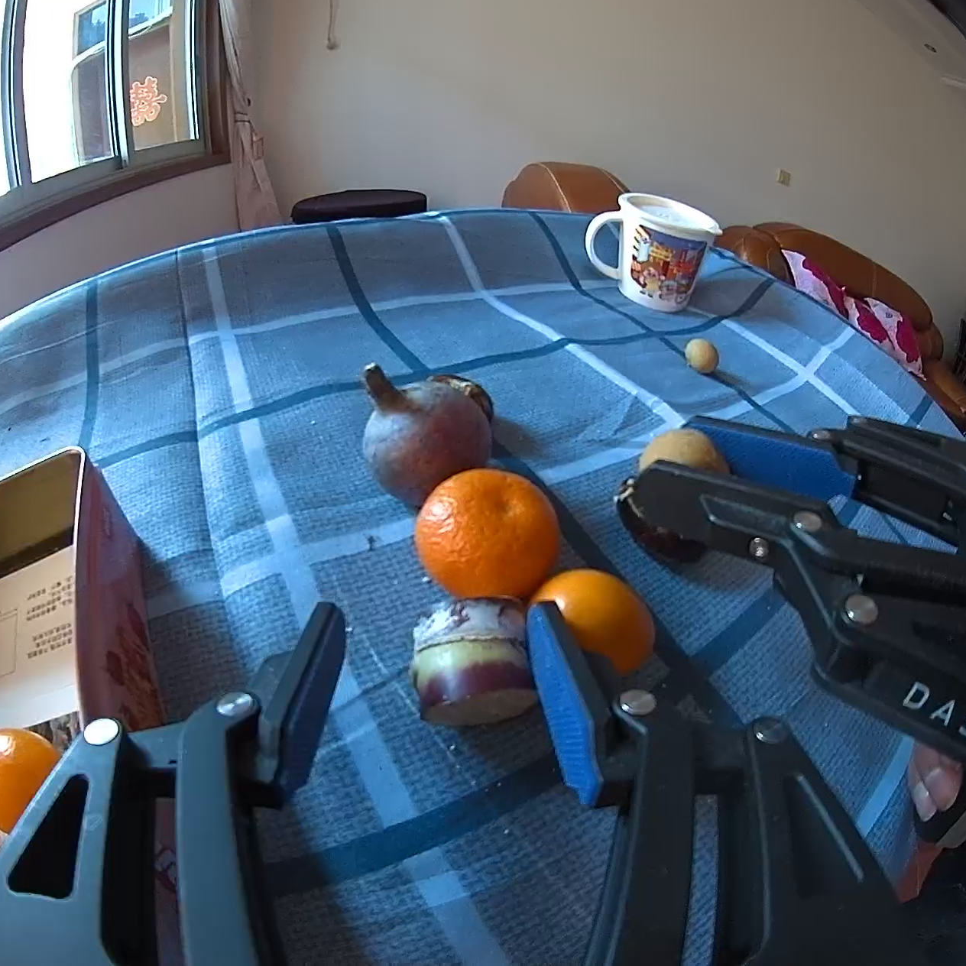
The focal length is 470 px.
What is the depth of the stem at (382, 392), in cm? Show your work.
True size ≈ 1.9 cm
Opposite edges: (363, 370), (398, 409)
Size in the image = √((398 - 363)² + (409 - 370)²) = 52 px
Depth = focal length × true size / size in the image = 470 × 1.9 / 52 = 17.2 cm
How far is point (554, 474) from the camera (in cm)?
20.5
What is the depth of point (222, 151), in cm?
158.5
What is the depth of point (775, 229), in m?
1.727
